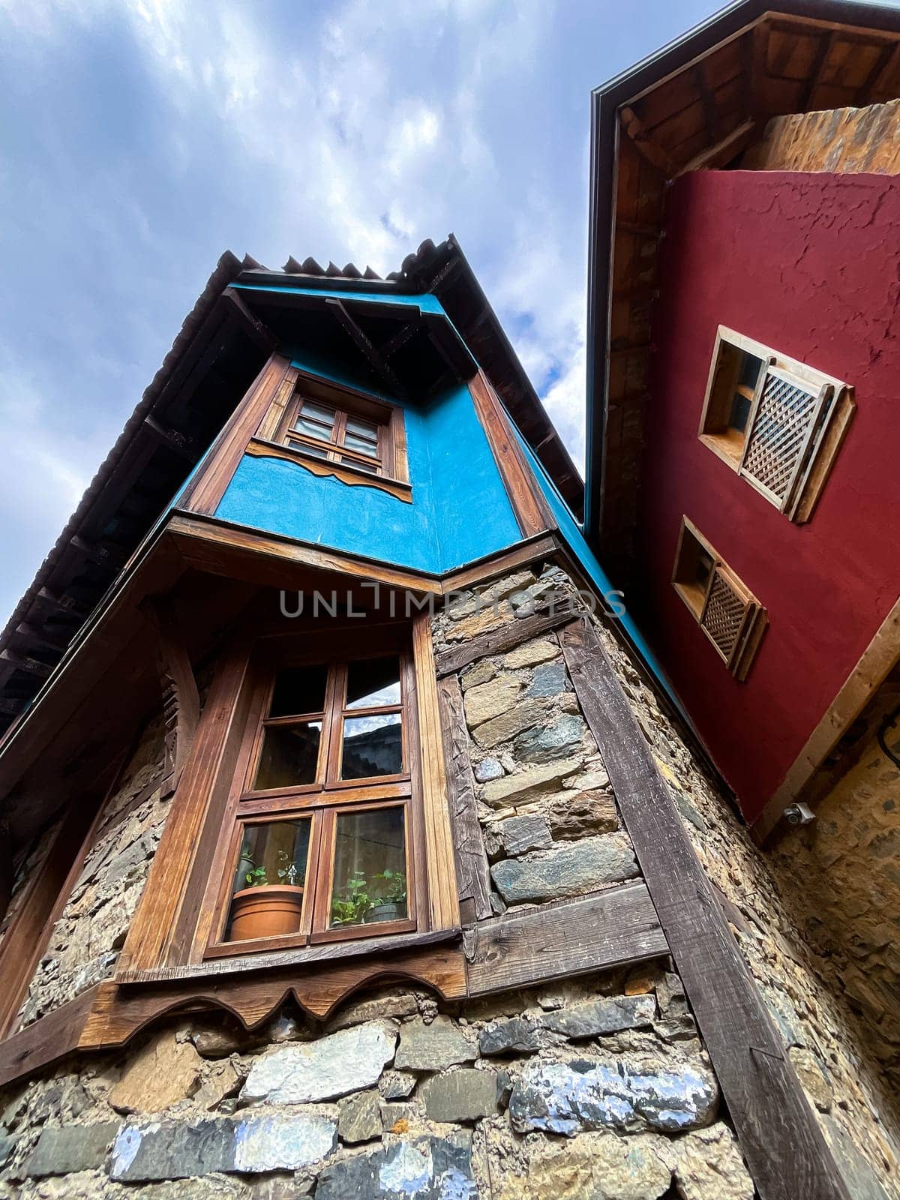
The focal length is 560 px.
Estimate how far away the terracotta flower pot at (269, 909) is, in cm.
232.2
